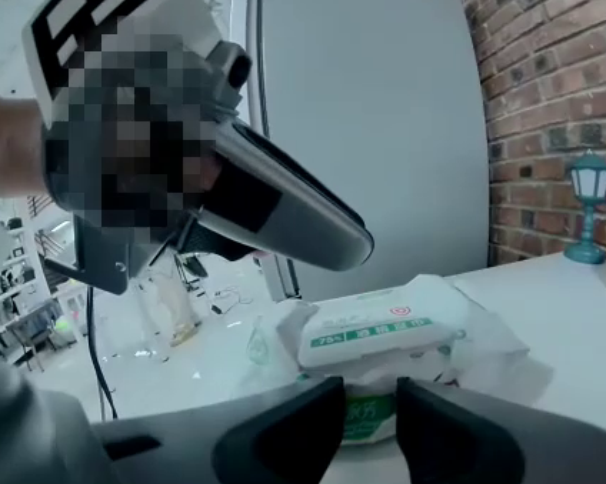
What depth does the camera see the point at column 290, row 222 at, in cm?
8.5 centimetres or so.
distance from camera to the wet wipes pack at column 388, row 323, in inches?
It's about 5.0 inches away.
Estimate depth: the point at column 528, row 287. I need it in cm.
16.4 centimetres or so.
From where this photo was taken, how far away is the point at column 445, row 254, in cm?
42.5 centimetres.
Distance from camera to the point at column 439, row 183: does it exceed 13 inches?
yes
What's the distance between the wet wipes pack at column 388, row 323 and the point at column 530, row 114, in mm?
Estimated: 565 millimetres.
